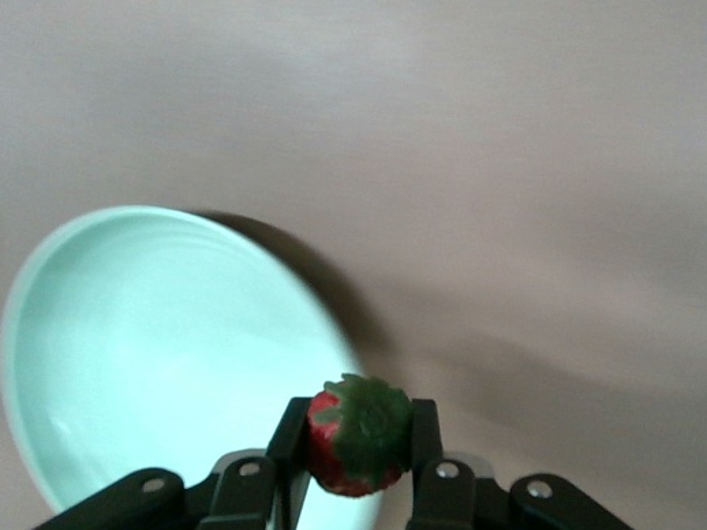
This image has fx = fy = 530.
How wide is the red strawberry at (358, 437), for grasping purposes in millimetres? Use a full sentence.
A gripper closing on the red strawberry at (358, 437) needs an opening of about 27 mm.
how far is the mint-green plate at (159, 353) from the red strawberry at (358, 437) in real life
In millimetres, please. Use a full sentence.
A string stretched from the red strawberry at (358, 437) to the mint-green plate at (159, 353) would measure 168 mm.
Tell which is farther away: the red strawberry at (358, 437) or the mint-green plate at (159, 353). Use a full sentence.
From the camera's viewpoint, the farther of the red strawberry at (358, 437) and the mint-green plate at (159, 353) is the mint-green plate.
